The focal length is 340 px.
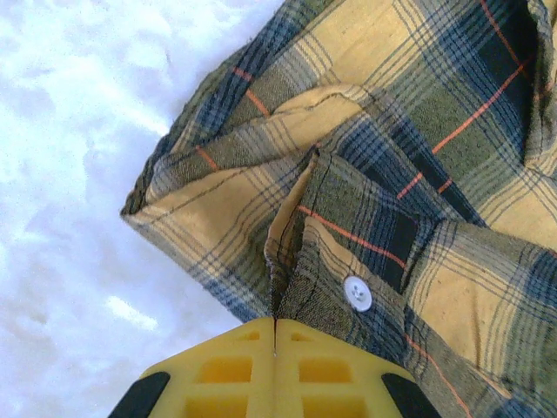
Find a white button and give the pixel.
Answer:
[357,293]

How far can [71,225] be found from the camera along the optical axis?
0.501 ft

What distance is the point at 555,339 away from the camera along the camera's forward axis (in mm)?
173

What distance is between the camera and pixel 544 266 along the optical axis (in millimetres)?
170

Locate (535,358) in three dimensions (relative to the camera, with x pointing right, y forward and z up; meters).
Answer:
(0.135, 0.174, -0.075)

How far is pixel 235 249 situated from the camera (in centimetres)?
14.5

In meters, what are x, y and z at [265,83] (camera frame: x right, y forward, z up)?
(-0.003, 0.143, 0.054)

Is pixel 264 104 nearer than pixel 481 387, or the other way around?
pixel 264 104

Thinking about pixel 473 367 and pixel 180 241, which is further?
pixel 473 367

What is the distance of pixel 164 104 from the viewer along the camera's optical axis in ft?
0.49

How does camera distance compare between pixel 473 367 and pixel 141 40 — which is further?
pixel 473 367

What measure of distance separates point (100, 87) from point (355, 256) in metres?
0.13

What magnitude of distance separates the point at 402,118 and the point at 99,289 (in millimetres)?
161

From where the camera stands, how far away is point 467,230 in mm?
167

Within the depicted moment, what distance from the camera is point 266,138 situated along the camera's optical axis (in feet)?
0.48

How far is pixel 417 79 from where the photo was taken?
158 millimetres

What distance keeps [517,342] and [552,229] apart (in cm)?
6.0

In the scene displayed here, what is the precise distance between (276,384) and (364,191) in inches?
4.30
